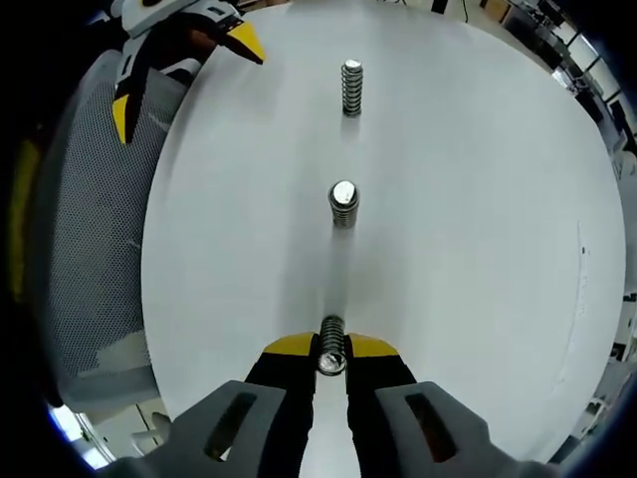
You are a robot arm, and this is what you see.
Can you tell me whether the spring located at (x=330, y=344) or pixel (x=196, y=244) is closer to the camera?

the spring located at (x=330, y=344)

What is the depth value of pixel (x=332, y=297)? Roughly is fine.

15 centimetres

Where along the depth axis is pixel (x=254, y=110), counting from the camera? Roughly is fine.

17 centimetres

